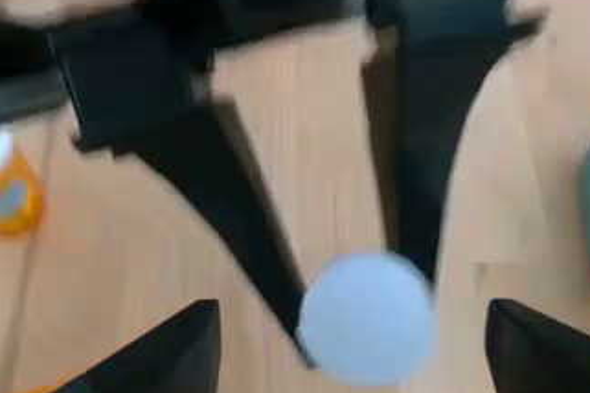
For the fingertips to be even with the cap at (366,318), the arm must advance 0.007 meters.
